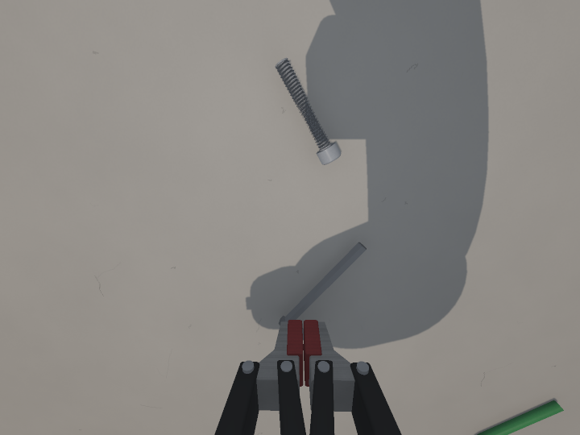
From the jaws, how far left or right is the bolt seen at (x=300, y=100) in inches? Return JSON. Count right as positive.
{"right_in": -0.1}
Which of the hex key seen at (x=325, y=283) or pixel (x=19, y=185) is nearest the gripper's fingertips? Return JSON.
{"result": "hex key seen at (x=325, y=283)"}
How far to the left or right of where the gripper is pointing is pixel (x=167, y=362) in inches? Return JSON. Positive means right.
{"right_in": -3.3}
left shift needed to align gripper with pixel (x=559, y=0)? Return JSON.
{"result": false}
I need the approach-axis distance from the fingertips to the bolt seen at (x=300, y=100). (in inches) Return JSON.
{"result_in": 0.4}
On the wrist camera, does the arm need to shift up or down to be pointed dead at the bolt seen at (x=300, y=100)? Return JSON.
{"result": "up"}
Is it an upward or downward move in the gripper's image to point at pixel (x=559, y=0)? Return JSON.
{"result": "up"}
